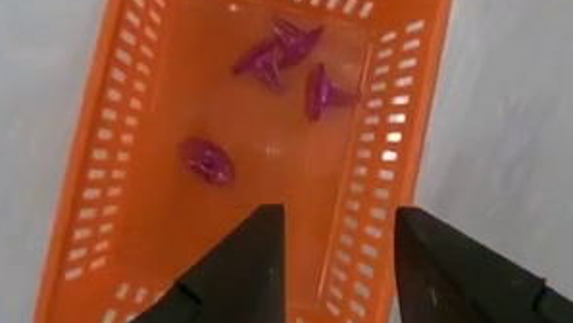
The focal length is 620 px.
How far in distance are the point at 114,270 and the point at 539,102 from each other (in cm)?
19.6

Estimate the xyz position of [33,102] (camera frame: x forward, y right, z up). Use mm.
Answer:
(256, -105, 24)

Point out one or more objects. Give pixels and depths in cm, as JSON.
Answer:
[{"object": "orange basket", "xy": [243, 139], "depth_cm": 26.0}]

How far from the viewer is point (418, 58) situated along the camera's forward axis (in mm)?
220

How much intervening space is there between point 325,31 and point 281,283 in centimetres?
18.7

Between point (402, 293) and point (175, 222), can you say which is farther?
point (175, 222)

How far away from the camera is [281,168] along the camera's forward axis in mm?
262

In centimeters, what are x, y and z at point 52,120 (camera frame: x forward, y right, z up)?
(25.7, -9.7, 1.7)

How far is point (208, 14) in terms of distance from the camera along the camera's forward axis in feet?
0.845

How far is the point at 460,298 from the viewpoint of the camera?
77mm

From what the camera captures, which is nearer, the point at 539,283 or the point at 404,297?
the point at 539,283

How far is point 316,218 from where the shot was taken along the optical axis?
263mm

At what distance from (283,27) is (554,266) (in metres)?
0.158

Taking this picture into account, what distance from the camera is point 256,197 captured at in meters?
0.261

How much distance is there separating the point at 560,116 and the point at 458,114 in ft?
0.154

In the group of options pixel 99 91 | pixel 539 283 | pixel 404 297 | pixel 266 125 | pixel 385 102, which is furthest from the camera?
pixel 266 125

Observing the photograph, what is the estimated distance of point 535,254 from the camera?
276 mm

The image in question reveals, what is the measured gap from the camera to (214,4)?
0.258m
